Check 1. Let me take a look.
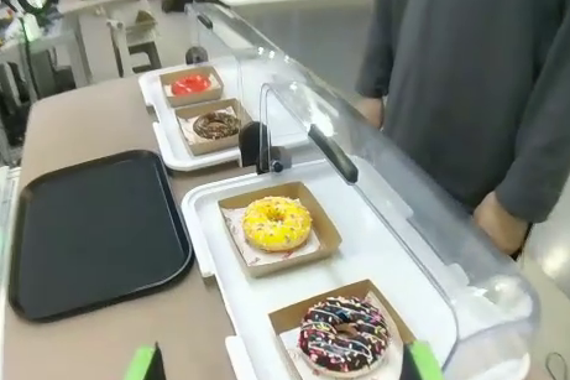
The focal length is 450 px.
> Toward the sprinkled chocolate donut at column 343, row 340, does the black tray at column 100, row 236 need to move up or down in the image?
Down.
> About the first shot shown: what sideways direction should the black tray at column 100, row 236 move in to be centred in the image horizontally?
Right.
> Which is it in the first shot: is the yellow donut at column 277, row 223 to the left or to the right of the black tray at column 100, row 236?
Right.
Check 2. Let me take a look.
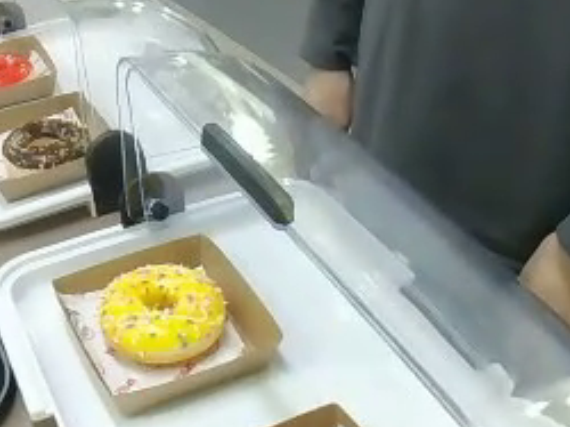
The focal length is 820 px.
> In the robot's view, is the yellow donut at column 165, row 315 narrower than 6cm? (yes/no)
No.
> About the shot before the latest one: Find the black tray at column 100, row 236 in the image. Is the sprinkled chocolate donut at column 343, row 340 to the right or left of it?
Right.
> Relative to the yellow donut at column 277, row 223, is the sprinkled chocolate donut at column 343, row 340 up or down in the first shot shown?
Down.
